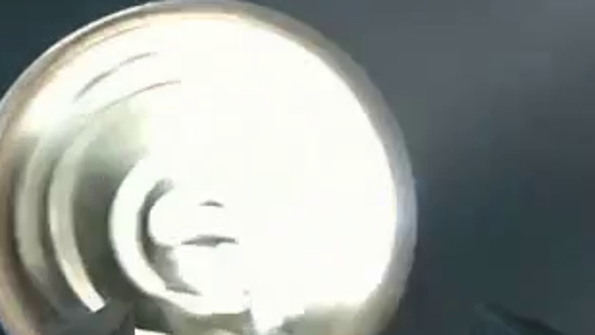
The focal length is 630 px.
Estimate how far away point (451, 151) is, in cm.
18.7
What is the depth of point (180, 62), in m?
0.125
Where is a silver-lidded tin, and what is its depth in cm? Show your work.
Position in the image: (193, 183)
Endpoints: (9, 91), (383, 324)
Apparent span = √((383 - 9)² + (324 - 91)²) = 441 px
Actual span ≈ 8.7 cm
Depth = focal length · actual span / apparent span = 630 · 8.7 / 441 = 12.4 cm
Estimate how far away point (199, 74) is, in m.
0.126
